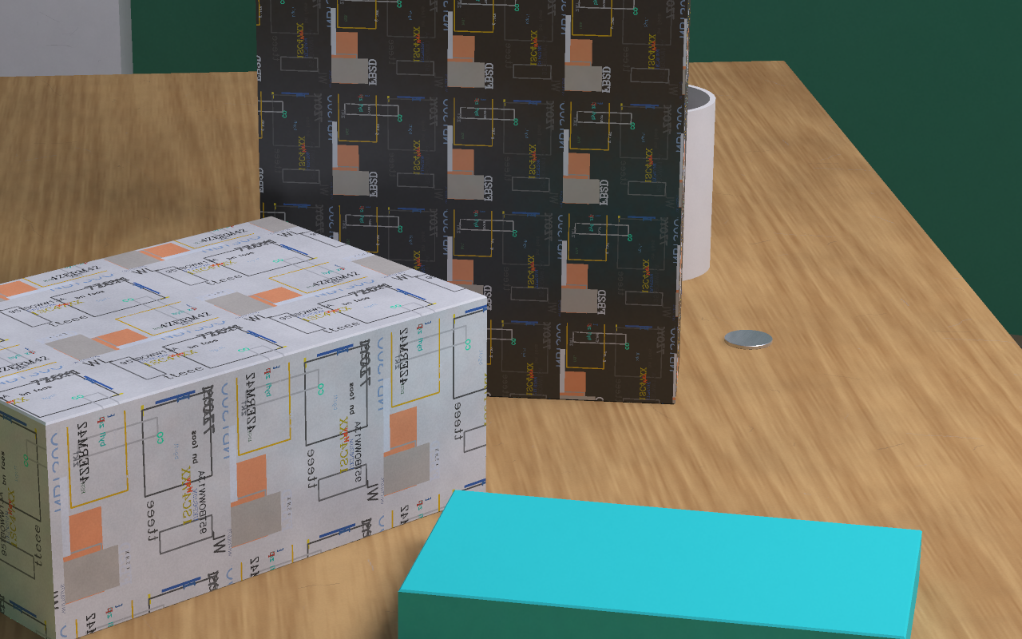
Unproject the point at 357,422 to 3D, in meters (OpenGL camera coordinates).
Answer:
(-0.064, -0.043, -1.178)

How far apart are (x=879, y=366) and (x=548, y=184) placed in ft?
0.67

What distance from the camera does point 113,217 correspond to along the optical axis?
161.4 cm

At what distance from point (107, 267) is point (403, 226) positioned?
156 millimetres

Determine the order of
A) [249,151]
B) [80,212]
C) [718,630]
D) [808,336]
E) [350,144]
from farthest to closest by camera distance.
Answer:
1. [249,151]
2. [80,212]
3. [808,336]
4. [350,144]
5. [718,630]

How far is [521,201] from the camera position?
4.332 ft

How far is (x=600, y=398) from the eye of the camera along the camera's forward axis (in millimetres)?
1350

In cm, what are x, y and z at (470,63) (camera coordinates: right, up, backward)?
(-1.8, 11.7, -130.0)

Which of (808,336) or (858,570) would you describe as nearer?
(858,570)

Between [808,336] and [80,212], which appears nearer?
[808,336]

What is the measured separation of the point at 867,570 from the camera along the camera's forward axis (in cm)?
111.6

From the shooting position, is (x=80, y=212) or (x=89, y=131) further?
(x=89, y=131)

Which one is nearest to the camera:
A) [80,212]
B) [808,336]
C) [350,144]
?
[350,144]

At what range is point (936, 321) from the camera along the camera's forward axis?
1.46m

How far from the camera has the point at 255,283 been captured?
1.22 m

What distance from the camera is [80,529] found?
1.09 m

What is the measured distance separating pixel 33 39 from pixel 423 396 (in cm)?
151.8

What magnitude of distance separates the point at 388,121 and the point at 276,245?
0.09 m

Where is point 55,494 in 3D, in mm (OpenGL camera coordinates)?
(-173, -66, -1080)

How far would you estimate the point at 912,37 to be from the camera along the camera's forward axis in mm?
4109

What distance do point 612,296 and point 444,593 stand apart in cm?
27.5

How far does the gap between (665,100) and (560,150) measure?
54 mm

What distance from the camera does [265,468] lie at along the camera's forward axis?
45.27 inches
